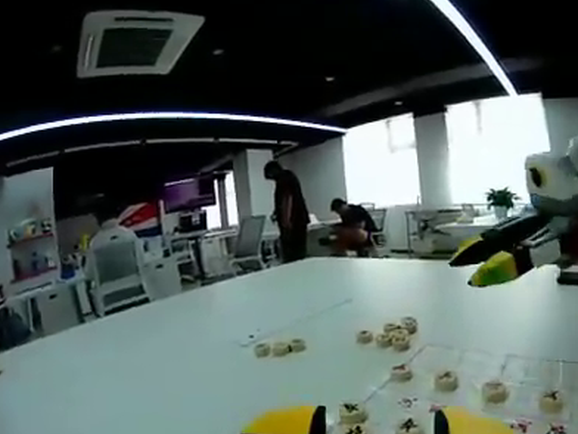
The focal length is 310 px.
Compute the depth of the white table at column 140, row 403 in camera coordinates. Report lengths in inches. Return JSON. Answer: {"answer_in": 13.3}
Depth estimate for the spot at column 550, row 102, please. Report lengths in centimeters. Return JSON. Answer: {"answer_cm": 314.6}
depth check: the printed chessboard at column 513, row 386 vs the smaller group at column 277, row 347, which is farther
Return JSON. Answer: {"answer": "smaller group"}
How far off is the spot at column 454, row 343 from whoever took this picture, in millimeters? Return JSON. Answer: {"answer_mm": 368}
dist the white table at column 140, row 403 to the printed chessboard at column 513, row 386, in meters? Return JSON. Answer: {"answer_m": 0.470}
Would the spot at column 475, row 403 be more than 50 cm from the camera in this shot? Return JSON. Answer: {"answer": false}
